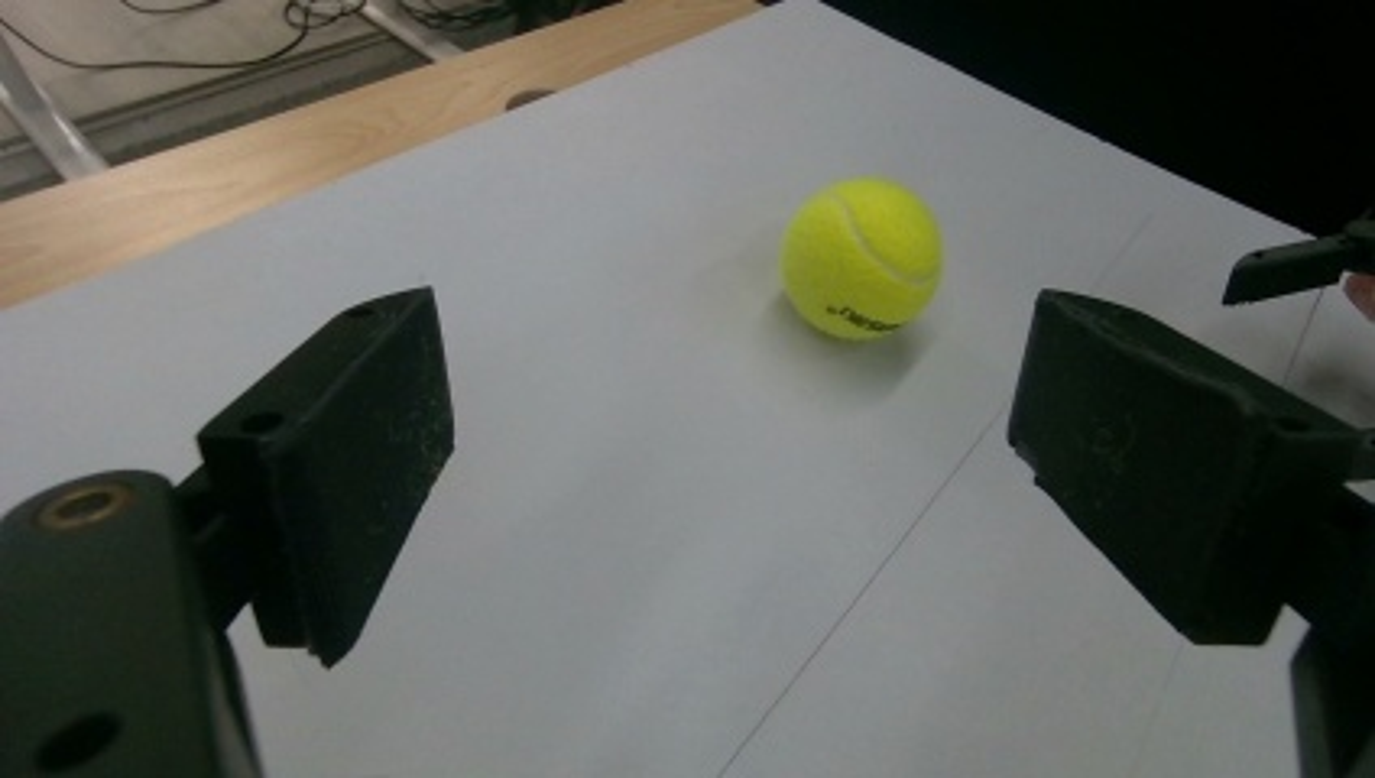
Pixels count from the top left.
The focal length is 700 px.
Q1. will need to grip the yellow-green tennis ball, how wide is it
Tell me briefly.
A1. I'd estimate 0.062 metres.

Q2. How far back from the lens is the yellow-green tennis ball? Tell me briefly.
A2. The depth is 0.264 metres.

